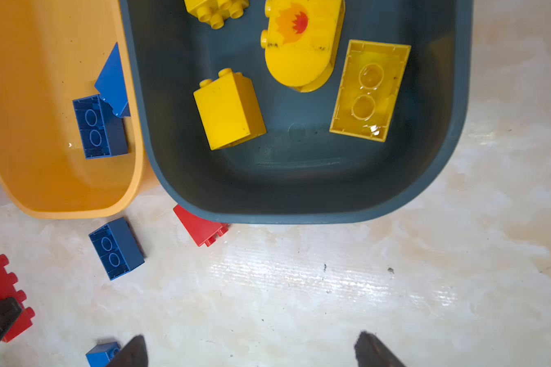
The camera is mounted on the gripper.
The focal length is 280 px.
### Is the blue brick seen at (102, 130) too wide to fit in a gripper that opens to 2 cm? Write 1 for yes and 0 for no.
1

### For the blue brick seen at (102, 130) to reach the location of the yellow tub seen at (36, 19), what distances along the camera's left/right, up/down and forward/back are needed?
left by 7.0 cm / up by 10.1 cm / forward by 1.6 cm

